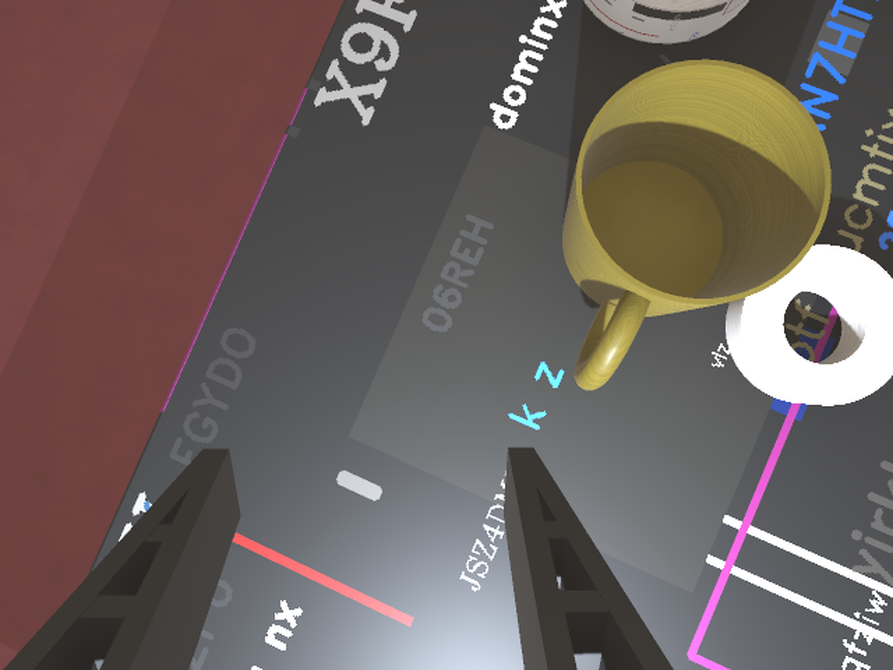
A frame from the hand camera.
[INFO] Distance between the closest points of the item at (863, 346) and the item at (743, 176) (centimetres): 1.0
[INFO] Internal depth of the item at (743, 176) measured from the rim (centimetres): 8.3
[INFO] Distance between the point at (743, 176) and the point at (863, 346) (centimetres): 8.4
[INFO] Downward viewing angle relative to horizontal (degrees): 84
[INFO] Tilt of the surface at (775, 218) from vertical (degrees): 3
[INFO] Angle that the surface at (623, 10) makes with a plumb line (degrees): 0
